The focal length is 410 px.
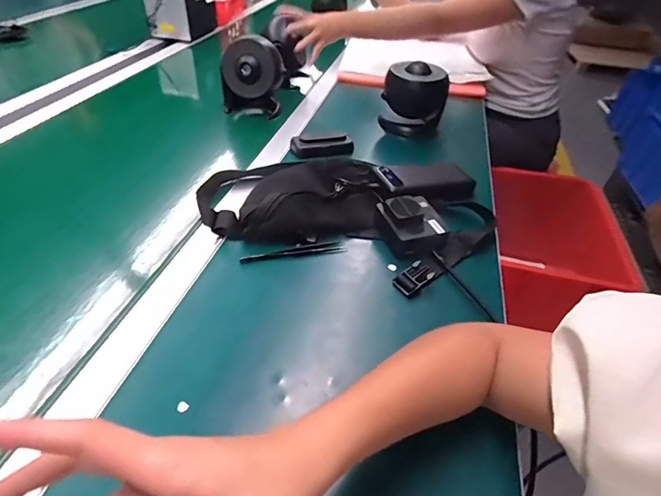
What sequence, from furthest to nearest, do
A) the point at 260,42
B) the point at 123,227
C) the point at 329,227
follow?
the point at 123,227 > the point at 260,42 > the point at 329,227

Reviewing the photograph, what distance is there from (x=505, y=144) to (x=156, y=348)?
105.5 cm

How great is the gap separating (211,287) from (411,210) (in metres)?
0.257

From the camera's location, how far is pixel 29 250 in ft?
4.616

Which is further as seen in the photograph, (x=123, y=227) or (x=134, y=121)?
(x=123, y=227)

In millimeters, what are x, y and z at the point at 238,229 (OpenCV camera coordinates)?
(-116, -23, 510)

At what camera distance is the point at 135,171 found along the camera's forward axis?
1445mm

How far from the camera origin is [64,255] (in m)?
1.478

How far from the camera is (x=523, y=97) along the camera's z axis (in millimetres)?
1118

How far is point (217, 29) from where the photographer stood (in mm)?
1244

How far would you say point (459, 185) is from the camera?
61.1cm

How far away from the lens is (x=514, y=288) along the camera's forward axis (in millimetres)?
702

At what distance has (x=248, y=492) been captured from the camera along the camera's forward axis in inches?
6.96

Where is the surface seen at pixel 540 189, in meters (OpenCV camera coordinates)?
(0.555, -0.153, 1.069)

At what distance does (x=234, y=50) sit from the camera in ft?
2.453

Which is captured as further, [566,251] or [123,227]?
[123,227]

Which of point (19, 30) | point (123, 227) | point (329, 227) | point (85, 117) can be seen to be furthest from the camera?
point (123, 227)

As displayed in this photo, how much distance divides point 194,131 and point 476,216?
1.055 metres

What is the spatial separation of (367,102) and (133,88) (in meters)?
0.770

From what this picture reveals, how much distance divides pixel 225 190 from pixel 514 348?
1.459 ft

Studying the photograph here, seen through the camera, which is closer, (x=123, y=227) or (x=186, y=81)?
(x=186, y=81)

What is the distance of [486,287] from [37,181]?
4.922 ft

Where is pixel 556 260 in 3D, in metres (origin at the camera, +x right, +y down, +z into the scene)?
(0.680, 0.037, 1.221)
